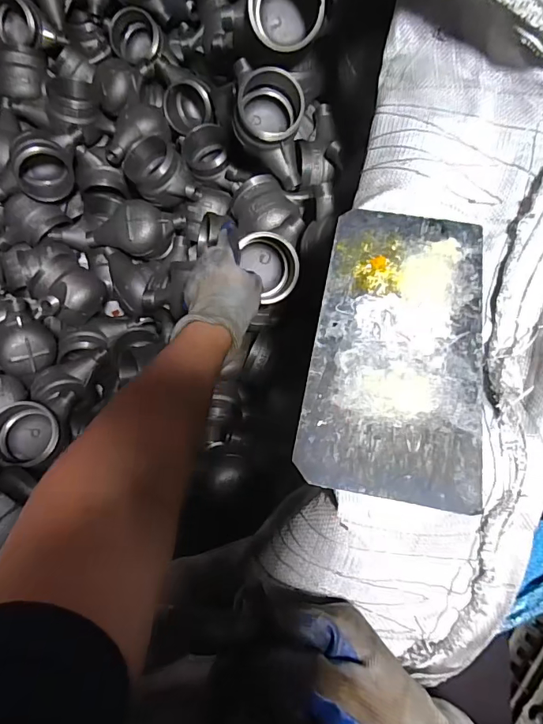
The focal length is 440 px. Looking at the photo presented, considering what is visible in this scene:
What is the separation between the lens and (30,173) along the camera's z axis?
0.688 m

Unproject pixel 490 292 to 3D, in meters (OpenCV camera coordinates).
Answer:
(0.174, -0.055, 0.351)

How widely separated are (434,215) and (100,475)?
32.3 centimetres

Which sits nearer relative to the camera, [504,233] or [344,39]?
[504,233]

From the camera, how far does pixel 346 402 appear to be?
303 millimetres

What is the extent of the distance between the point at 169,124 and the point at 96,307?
333 millimetres

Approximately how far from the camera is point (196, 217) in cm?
67.7

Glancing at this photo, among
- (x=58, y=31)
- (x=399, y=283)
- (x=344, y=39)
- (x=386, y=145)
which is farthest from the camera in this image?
(x=58, y=31)

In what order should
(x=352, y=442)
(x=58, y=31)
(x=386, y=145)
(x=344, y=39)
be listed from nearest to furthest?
(x=352, y=442), (x=386, y=145), (x=344, y=39), (x=58, y=31)

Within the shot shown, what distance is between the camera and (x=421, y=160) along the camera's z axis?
0.370 meters

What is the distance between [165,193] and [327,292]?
43.0cm

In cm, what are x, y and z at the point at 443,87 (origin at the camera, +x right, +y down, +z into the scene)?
(14.8, -23.7, 38.0)

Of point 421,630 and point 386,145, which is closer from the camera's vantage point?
point 421,630

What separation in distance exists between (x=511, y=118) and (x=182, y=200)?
47.0 cm

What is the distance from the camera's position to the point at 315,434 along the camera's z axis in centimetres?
29.6

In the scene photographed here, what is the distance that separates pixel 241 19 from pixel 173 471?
48.8 centimetres

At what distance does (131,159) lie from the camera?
659 mm

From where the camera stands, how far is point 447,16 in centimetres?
36.9

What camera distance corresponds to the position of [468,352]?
317mm

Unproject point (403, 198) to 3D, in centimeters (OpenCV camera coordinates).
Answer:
(11.1, -13.8, 37.2)

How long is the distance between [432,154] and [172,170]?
0.403 m

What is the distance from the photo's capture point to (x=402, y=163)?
37.6 centimetres

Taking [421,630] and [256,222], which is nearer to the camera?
[421,630]
